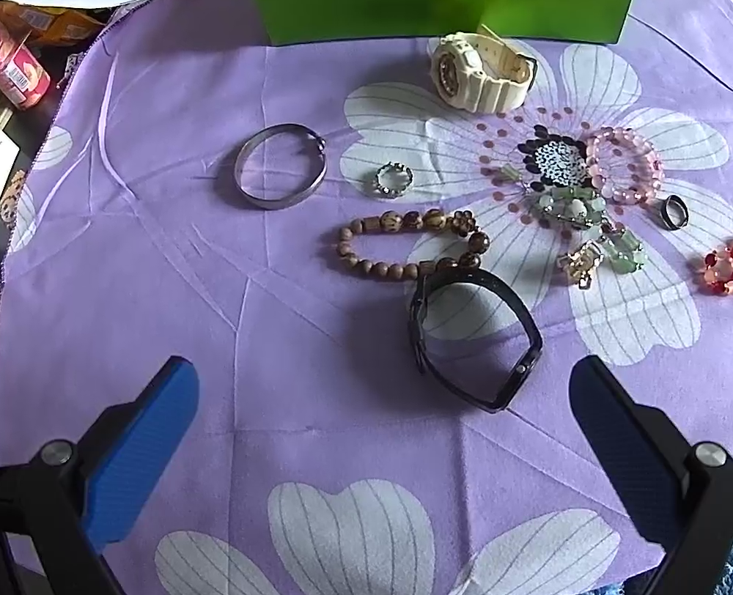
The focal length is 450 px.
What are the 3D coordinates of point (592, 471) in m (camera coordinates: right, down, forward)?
(0.107, 0.088, 0.188)

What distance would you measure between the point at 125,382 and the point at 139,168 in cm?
15.0

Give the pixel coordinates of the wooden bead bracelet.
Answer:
(410, 242)

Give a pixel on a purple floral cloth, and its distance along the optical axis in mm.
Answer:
(148, 236), 263 mm

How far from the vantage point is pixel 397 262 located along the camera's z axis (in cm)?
23.7

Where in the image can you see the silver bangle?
(279, 165)

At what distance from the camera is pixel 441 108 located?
0.27 m

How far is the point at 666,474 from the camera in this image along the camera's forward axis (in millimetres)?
65

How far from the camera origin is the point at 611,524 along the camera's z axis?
175mm

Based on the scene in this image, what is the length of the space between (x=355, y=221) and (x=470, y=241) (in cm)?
6.2

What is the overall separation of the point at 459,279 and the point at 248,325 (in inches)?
4.45

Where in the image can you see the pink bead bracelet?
[625,165]

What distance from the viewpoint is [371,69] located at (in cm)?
28.5

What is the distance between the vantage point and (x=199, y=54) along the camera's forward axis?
1.037 ft

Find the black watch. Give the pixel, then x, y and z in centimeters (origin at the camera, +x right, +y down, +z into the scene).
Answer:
(473,338), at (5.3, 2.1, 22.0)

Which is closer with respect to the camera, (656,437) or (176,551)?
(656,437)

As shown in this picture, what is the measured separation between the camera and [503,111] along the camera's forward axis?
10.25 inches

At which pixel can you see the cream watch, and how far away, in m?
(481, 73), 0.232 m

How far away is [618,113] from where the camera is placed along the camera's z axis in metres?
0.25

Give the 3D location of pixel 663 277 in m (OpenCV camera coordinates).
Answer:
(0.166, -0.006, 0.214)

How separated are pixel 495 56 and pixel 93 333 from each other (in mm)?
323

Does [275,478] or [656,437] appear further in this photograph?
[275,478]

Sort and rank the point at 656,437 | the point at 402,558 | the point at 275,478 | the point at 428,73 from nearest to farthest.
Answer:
the point at 656,437
the point at 402,558
the point at 275,478
the point at 428,73
